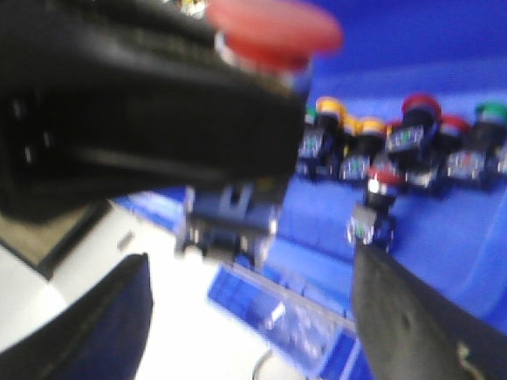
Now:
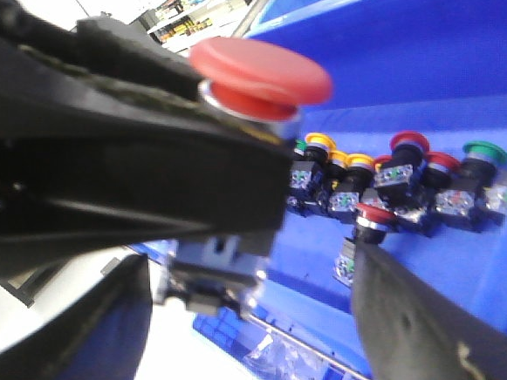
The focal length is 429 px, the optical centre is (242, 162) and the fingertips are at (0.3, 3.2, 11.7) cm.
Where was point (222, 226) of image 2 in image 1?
[236, 173]
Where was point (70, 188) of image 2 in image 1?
[95, 138]
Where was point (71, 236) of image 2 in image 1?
[100, 183]
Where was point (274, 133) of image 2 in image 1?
[285, 86]
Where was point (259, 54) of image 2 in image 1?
[271, 8]
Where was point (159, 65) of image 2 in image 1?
[174, 24]
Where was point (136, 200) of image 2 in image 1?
[153, 149]
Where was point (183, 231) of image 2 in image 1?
[200, 178]
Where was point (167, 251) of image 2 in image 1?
[183, 202]
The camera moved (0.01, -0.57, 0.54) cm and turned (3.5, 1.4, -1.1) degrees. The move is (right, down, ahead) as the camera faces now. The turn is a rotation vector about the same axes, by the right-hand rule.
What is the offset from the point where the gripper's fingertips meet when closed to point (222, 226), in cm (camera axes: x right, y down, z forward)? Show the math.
Same point in image 1: (236, 173)
Lens distortion: small
With the camera's turn undone = (236, 173) rotated by (-3.5, -1.4, 1.1) degrees = (225, 199)
Disparity in y = 199 - 226 = -27 px
Pixels from centre = 199 - 162 = 37 px
Depth = (focal length * move down - pixels from centre * move ahead) / disparity = (429 * (-0.57) - 37 * 0.54) / (-27) = (-244.53 - 19.98) / (-27) = -264.51 / (-27) = 9.8 cm
Right of the camera = (x - centre x) * depth / focal length = (222 - 242) * 9.8 / 429 = -0.5 cm
Down from the camera = (y - centre y) * depth / focal length = (226 - 162) * 9.8 / 429 = 1.5 cm
From the fingertips = (right, down, depth) - fingertips = (-0.5, 1.5, 9.8) - (0.3, 3.2, 11.7) = (-0.8, -1.7, -1.9) cm
Between the fingers? no
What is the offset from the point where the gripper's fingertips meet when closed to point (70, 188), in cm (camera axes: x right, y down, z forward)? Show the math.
Same point in image 1: (95, 138)
Lens distortion: small
With the camera's turn undone = (95, 138) rotated by (-3.5, -1.4, 1.1) degrees = (84, 161)
Disparity in y = 161 - 188 = -27 px
Pixels from centre = 161 - 162 = -1 px
Depth = (focal length * move down - pixels from centre * move ahead) / disparity = (429 * (-0.57) - (-1) * 0.54) / (-27) = (-244.53 - (-0.54)) / (-27) = -243.99 / (-27) = 9.0 cm
Right of the camera = (x - centre x) * depth / focal length = (70 - 242) * 9.0 / 429 = -3.6 cm
Down from the camera = (y - centre y) * depth / focal length = (188 - 162) * 9.0 / 429 = 0.5 cm
From the fingertips = (right, down, depth) - fingertips = (-3.6, 0.5, 9.0) - (0.3, 3.2, 11.7) = (-3.9, -2.7, -2.7) cm
Between the fingers? no
